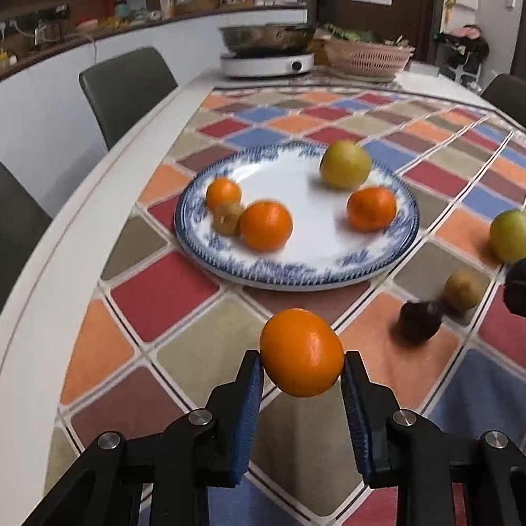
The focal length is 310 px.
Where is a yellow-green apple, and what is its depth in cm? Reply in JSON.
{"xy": [345, 163], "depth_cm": 26.9}
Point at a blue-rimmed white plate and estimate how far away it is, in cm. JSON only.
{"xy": [356, 260], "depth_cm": 22.2}
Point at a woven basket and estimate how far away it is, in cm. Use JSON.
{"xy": [368, 57], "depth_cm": 57.9}
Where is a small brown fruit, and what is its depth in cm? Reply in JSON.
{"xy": [226, 217], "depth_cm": 23.6}
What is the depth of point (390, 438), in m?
0.07
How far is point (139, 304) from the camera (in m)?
0.21
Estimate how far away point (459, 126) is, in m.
0.48
